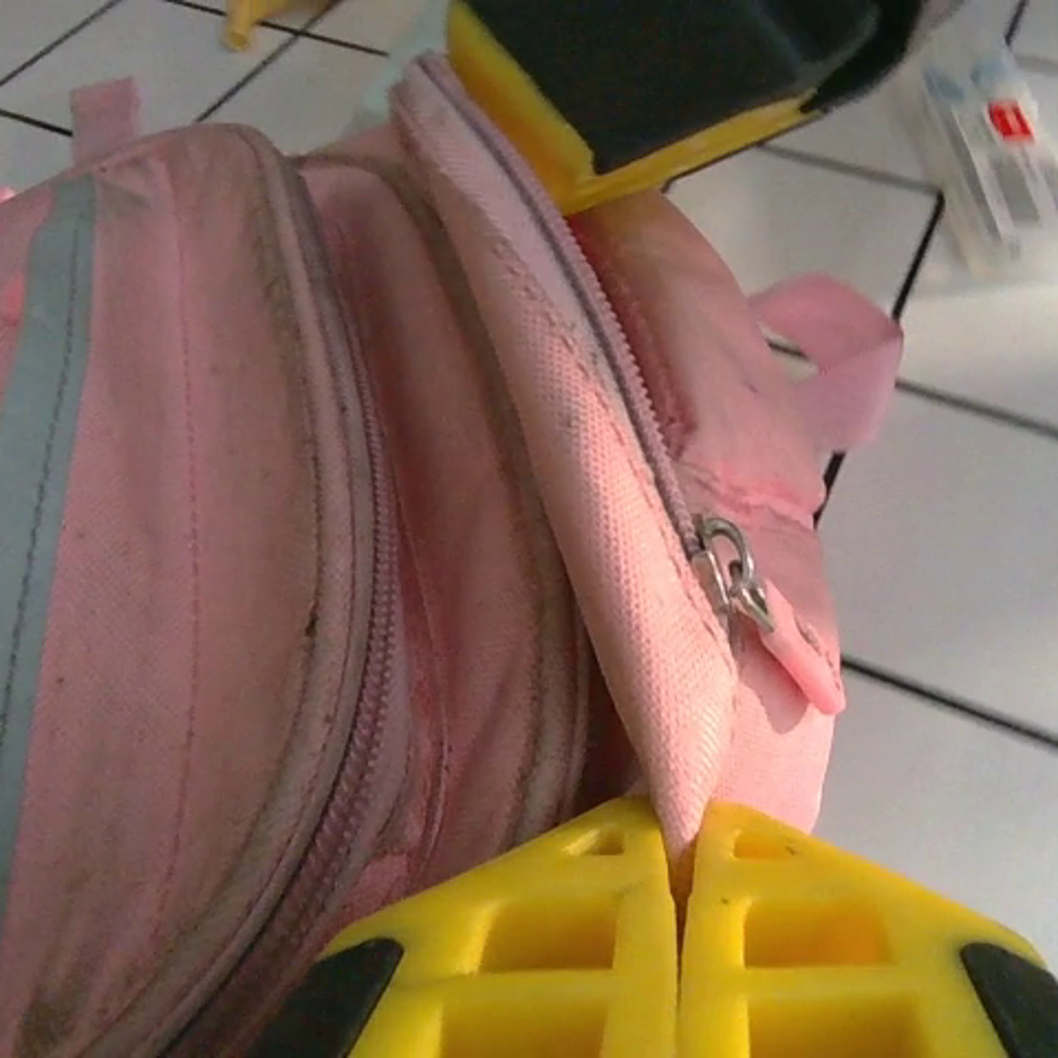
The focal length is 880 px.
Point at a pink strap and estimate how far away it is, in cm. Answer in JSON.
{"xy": [102, 109], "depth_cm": 36.8}
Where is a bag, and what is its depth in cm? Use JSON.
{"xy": [318, 483], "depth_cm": 12.6}
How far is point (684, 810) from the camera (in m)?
0.084
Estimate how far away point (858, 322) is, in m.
0.272
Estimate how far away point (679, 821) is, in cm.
8.3
